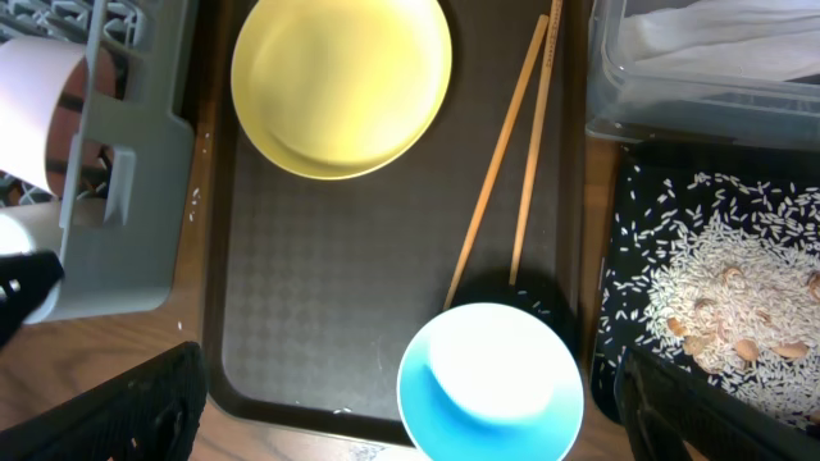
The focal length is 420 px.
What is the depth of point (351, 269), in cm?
34.1
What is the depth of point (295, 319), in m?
0.348
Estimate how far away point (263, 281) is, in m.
0.356
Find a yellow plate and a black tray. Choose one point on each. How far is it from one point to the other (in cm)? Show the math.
Yellow plate: at (340, 72), depth ≈ 34.8 cm
Black tray: at (335, 254), depth ≈ 34.4 cm
Difference in the image plane ≈ 15.2 cm
Depth difference = 34.8 − 34.4 = 0.4 cm
Total distance = √(difference in the image plane² + depth difference²) = √(15.2² + 0.4²) = 15.2 cm
